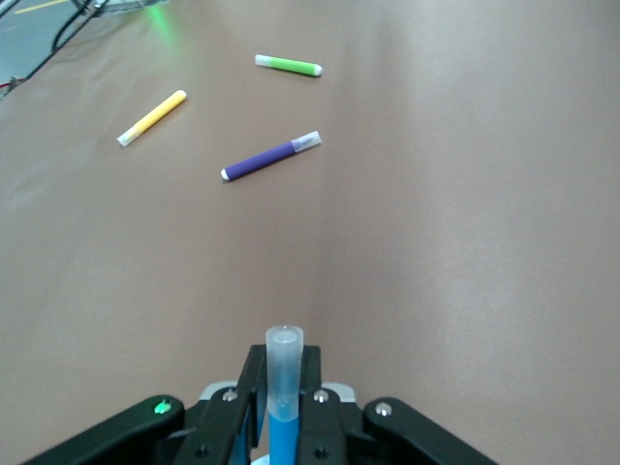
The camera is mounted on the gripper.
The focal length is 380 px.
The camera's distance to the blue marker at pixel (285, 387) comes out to 14.5 cm.
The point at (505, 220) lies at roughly 34.8 cm from the camera.
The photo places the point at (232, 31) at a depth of 71.6 cm.
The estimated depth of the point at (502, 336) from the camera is 29.1 cm.
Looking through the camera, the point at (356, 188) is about 41.4 cm away.
